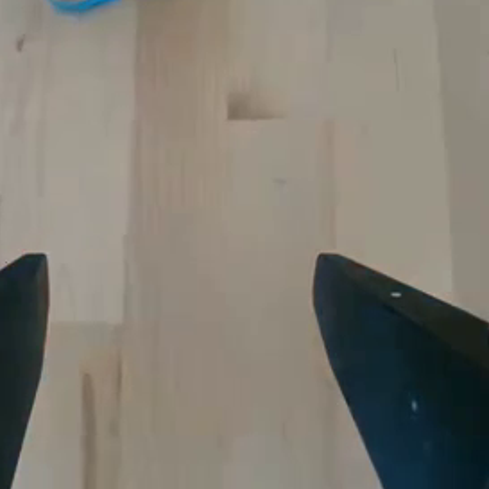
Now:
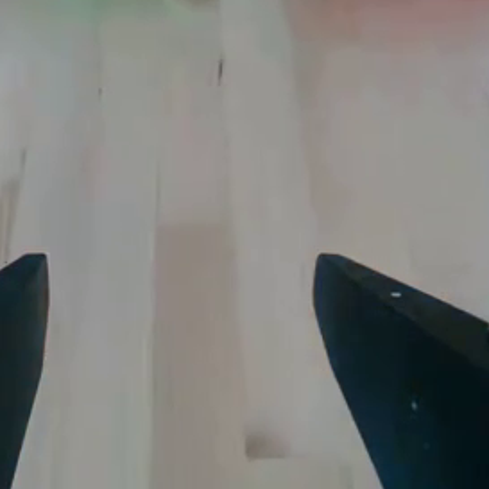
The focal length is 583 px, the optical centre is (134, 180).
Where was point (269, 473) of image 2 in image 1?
[250, 138]
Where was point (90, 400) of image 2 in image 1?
[74, 79]
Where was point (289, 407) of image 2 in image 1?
[275, 77]
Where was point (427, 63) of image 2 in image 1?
out of view
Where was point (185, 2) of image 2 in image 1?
out of view
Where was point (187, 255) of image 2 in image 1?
out of view
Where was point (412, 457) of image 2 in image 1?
on the gripper
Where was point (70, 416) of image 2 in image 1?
[54, 95]
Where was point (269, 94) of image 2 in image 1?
out of view
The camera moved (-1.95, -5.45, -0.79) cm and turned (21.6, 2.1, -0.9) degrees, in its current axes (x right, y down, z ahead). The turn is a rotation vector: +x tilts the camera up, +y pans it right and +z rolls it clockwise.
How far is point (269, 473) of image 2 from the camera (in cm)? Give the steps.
In image 1: (250, 138)
Lens distortion: small
With the camera's turn undone = (250, 138) rotated by (-21.6, -2.1, 0.9) degrees = (231, 365)
Disparity in y = 365 - 473 = -108 px
Pixels from centre = 365 - 180 = 185 px
Depth = (focal length * move down - pixels from centre * move ahead) / disparity = (583 * (-5.45) - 185 * (-0.79)) / (-108) = (-3177.35 - (-146.15)) / (-108) = -3031.2 / (-108) = 28.1 cm
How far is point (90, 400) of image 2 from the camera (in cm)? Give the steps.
In image 1: (74, 79)
Lens distortion: small
With the camera's turn undone = (74, 79) rotated by (-21.6, -2.1, 0.9) degrees = (51, 300)
Disparity in y = 300 - 400 = -100 px
Pixels from centre = 300 - 180 = 120 px
Depth = (focal length * move down - pixels from centre * move ahead) / disparity = (583 * (-5.45) - 120 * (-0.79)) / (-100) = (-3177.35 - (-94.8)) / (-100) = -3082.55 / (-100) = 30.8 cm
